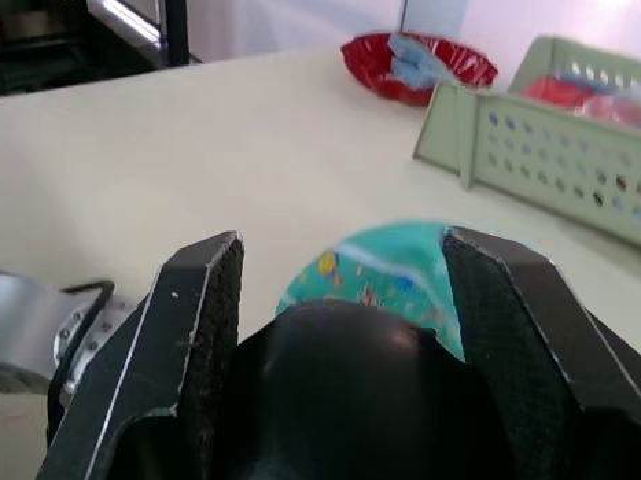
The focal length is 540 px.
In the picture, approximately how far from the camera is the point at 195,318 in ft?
0.215

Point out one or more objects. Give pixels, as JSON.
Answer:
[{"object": "ball", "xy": [382, 279]}]

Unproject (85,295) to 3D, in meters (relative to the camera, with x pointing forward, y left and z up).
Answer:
(0.298, 0.133, -0.031)

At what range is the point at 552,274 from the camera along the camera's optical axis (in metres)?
0.072

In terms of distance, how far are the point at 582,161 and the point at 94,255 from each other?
46.0 cm

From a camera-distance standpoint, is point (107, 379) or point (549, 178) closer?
point (107, 379)

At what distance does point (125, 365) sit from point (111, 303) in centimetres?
24.7

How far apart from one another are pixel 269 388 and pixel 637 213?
0.527 metres

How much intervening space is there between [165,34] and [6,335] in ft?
4.549

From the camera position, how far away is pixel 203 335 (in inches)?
2.64

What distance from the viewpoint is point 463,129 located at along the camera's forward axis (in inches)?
22.55

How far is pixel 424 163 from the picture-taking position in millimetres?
632

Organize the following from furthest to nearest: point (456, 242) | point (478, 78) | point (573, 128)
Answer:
point (478, 78)
point (573, 128)
point (456, 242)

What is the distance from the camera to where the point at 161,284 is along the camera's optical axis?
71 millimetres

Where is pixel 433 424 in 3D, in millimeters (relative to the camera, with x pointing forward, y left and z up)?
(71, -14, -24)

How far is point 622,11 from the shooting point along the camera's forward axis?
72.8cm

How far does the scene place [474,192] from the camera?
59.1 centimetres

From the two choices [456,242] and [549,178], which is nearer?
[456,242]
